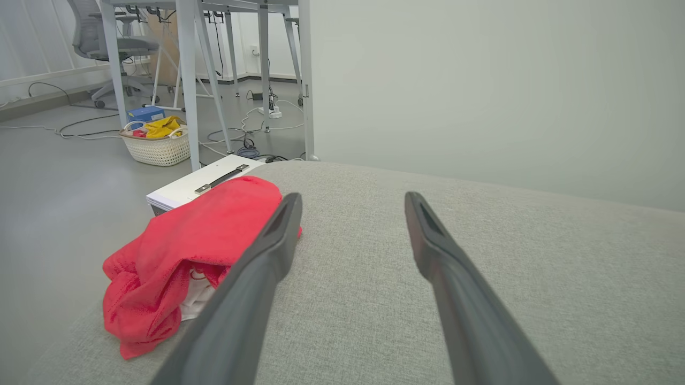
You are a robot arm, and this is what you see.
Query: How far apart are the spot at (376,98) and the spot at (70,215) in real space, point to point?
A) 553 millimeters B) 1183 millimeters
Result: B
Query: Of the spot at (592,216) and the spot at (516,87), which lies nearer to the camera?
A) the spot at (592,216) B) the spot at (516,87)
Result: A
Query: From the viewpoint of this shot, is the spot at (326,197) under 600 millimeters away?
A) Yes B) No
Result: A
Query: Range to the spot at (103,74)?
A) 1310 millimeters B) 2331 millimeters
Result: B
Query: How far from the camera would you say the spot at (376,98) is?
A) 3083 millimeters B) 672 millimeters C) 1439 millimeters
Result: B
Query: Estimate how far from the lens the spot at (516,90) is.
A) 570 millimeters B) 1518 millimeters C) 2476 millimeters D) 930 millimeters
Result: A
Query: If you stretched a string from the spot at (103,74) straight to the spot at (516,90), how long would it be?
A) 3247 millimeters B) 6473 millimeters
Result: A
